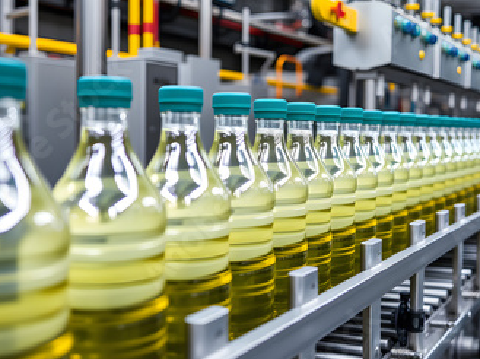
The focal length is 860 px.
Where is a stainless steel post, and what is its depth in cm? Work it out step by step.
Pixel: (416, 286)
Edges: (416, 221), (416, 350)
Size in the image = 350 − 221 = 129 px
Real size ≈ 16.9 cm
Depth = focal length × real size ÷ size in the image = 860 × 16.9 ÷ 129 = 112.7 cm
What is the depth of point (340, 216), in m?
1.004
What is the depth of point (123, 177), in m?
0.705
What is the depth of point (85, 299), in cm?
67.6
